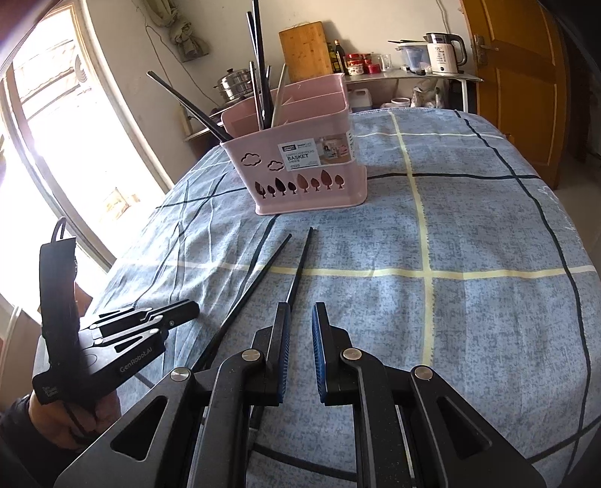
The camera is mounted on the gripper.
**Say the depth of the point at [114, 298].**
293 mm

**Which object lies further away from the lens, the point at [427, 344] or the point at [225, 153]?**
the point at [225, 153]

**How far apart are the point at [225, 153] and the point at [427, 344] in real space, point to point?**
615 mm

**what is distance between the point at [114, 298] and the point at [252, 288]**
281 mm

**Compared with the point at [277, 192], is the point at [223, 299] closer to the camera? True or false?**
true

